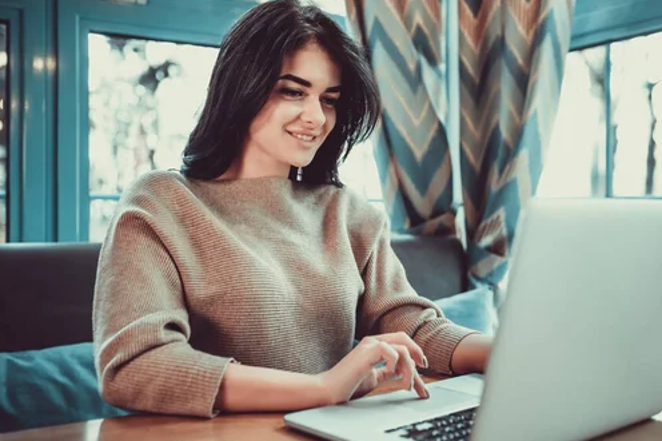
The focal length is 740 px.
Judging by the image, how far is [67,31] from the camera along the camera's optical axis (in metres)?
1.98

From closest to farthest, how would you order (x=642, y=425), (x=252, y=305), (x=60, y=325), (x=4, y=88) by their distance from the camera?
(x=642, y=425), (x=252, y=305), (x=60, y=325), (x=4, y=88)

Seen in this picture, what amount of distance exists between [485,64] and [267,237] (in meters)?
1.20

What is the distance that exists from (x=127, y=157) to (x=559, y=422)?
5.65 feet

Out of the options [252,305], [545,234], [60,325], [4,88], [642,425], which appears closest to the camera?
[545,234]

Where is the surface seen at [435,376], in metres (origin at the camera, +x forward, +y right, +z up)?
(1.18, 0.17, -0.25)

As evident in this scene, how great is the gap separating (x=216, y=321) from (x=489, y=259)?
1128 millimetres

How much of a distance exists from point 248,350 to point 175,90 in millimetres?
1219

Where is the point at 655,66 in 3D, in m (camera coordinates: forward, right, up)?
(2.00, 0.89, 0.42)

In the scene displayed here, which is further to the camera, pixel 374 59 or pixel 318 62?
pixel 374 59

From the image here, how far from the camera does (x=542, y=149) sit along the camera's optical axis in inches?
82.8

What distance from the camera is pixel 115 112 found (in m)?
2.12

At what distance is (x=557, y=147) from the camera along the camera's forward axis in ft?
7.54

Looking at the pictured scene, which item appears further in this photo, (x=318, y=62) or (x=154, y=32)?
(x=154, y=32)

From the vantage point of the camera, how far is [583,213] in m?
0.62

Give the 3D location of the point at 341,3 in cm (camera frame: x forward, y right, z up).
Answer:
(251, 3, 74)

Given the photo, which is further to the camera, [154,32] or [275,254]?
[154,32]

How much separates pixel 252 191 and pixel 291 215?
0.28 ft

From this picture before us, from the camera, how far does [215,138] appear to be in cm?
138

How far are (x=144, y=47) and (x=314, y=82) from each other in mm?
954

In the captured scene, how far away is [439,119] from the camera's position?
2.26 metres

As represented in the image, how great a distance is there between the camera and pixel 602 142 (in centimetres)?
215

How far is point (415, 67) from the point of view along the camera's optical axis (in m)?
2.25
